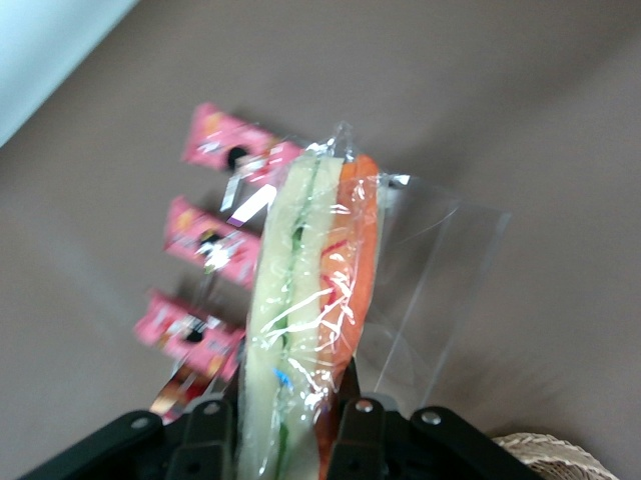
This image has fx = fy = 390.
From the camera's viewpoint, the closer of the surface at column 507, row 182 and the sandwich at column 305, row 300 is the sandwich at column 305, row 300.
